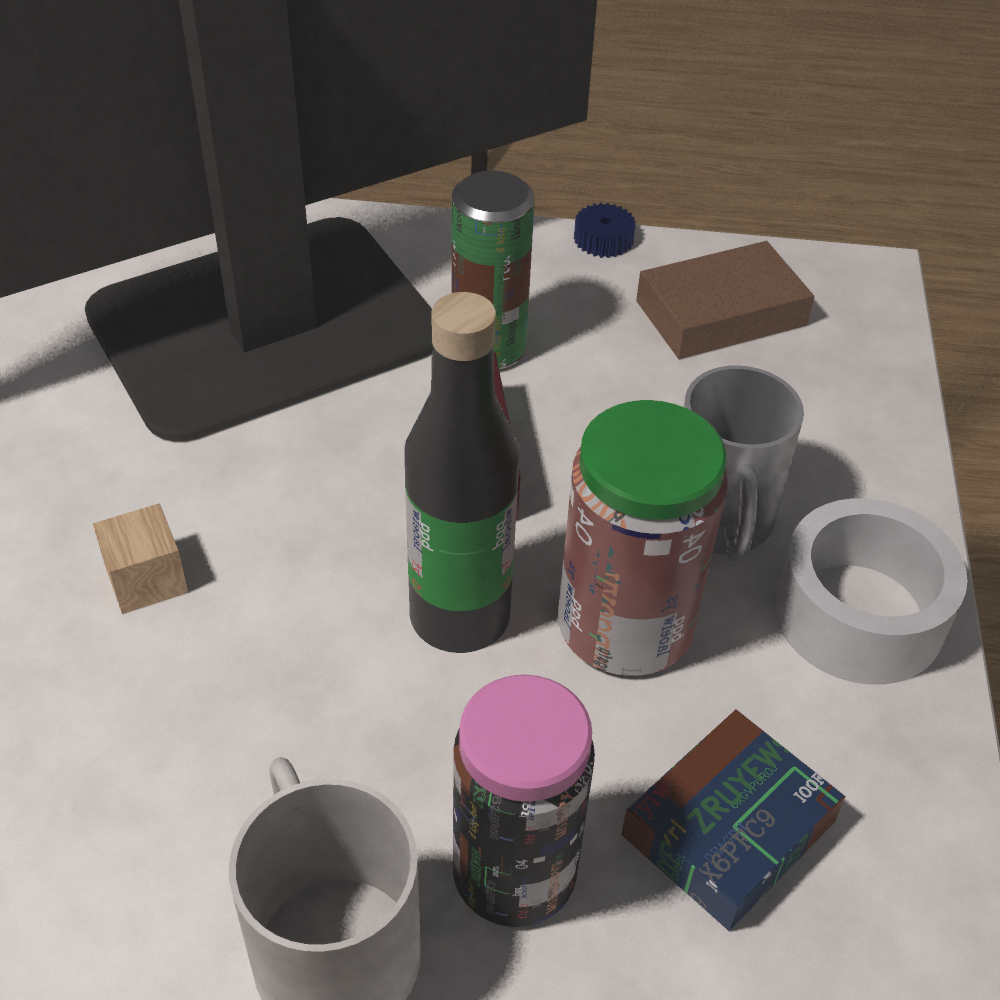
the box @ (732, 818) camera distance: 69.1 cm
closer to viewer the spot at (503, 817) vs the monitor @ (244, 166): the spot at (503, 817)
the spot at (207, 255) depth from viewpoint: 101.2 cm
